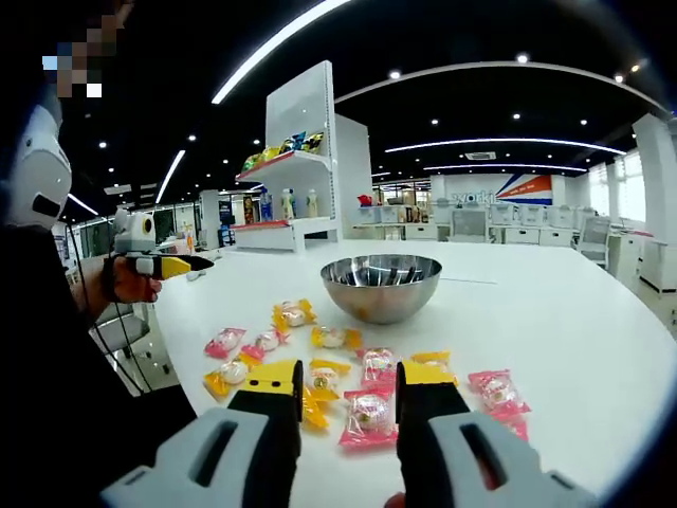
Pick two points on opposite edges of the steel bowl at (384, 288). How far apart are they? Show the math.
True size ≈ 15.7 cm
Opposite edges: (326, 288), (435, 288)
Apparent size = 435 - 326 = 109 px
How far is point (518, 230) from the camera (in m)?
1.799
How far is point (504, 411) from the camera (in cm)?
12.5
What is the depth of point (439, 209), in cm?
225.7
